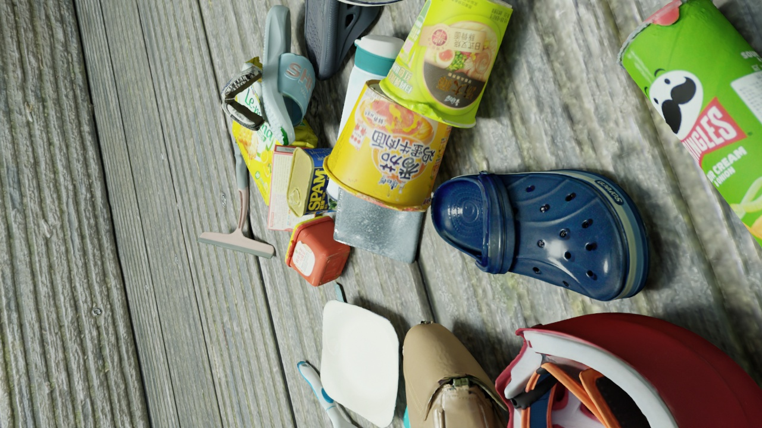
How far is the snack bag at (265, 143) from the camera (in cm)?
95.3
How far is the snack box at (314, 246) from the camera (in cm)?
85.6
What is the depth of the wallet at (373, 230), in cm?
71.6
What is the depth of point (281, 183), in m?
0.863
